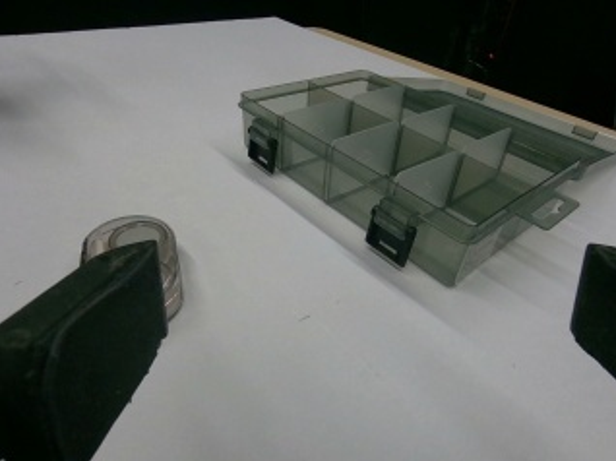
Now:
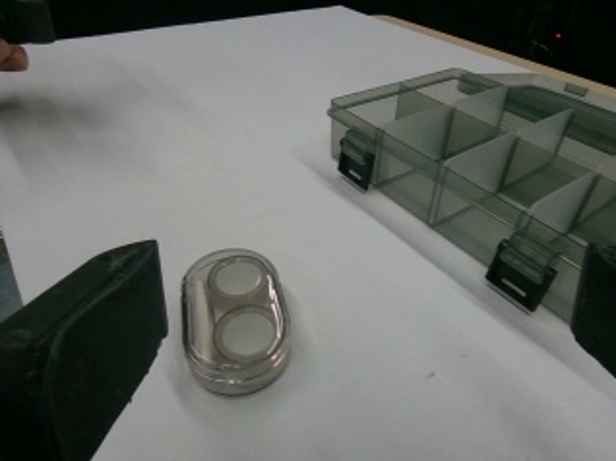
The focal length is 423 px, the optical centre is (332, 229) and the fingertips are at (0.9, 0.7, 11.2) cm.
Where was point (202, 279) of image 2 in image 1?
[103, 240]
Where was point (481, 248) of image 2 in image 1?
[365, 218]
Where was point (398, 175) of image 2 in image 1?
[303, 161]
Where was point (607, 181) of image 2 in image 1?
[474, 161]
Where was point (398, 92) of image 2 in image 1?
[307, 88]
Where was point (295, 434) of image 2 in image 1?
[179, 363]
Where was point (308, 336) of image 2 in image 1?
[202, 288]
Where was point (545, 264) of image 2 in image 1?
[405, 222]
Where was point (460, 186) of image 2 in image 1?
[348, 166]
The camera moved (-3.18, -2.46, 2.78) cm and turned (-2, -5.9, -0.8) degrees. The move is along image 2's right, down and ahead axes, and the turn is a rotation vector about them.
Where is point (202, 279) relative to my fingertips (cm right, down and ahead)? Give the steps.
Same point in image 1: (103, 240)
Lens distortion: small
Corrected for the turn = (103, 240) rotated by (2, 5.9, 0.8) degrees = (157, 222)
Disparity in y = 222 − 279 = -57 px
Pixels from centre = 222 − 229 = -7 px
Depth = (focal length × move down − pixels from centre × move ahead) ÷ disparity = (423 × (-2.46) − (-7) × 2.78) ÷ (-57) = (-1040.58 − (-19.46)) ÷ (-57) = -1021.12 ÷ (-57) = 17.9 cm
Right of the camera = (x − centre x) × depth ÷ focal length = (202 − 332) × 17.9 ÷ 423 = -5.5 cm
Down from the camera = (y − centre y) × depth ÷ focal length = (279 − 229) × 17.9 ÷ 423 = 2.1 cm
Offset = (right, down, depth) − fingertips = (-5.5, 2.1, 17.9) − (0.9, 0.7, 11.2) = (-6.4, 1.4, 6.7) cm
Would the fingertips close on that exact spot? no
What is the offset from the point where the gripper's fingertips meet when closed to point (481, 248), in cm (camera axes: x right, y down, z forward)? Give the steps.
Same point in image 1: (365, 218)
Lens distortion: small
Corrected for the turn = (365, 218) rotated by (2, 5.9, 0.8) degrees = (410, 204)
Disparity in x = 410 − 481 = -71 px
Pixels from centre = 410 − 332 = 78 px
Depth = (focal length × move right − pixels from centre × move ahead) ÷ disparity = (423 × (-3.18) − 78 × 2.78) ÷ (-71) = (-1345.14 − 216.84) ÷ (-71) = -1561.98 ÷ (-71) = 22.0 cm
Right of the camera = (x − centre x) × depth ÷ focal length = (481 − 332) × 22.0 ÷ 423 = 7.7 cm
Down from the camera = (y − centre y) × depth ÷ focal length = (248 − 229) × 22.0 ÷ 423 = 1.0 cm
Offset = (right, down, depth) − fingertips = (7.7, 1.0, 22.0) − (0.9, 0.7, 11.2) = (6.8, 0.3, 10.8) cm
Would the fingertips close on that exact spot? no
